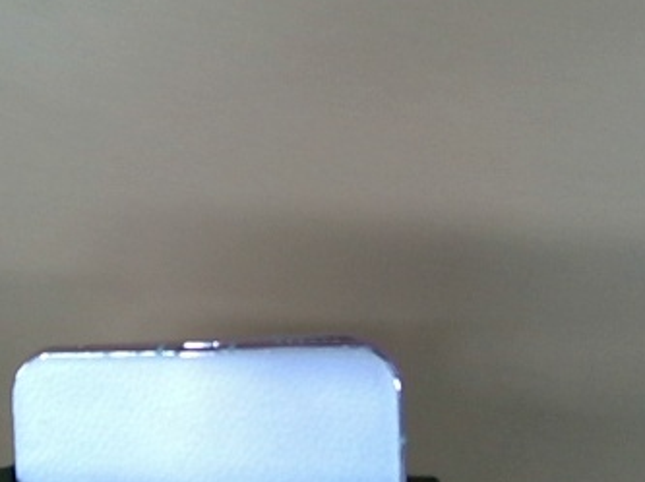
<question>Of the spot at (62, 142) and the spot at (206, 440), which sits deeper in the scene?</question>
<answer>The spot at (62, 142).</answer>
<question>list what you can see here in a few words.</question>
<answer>a pale rounded-corner object with a shiny rim, a blurry plain surface</answer>
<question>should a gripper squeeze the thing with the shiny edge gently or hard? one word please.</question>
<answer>gently</answer>
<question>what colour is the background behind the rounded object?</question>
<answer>it's a dull greyish brown.</answer>
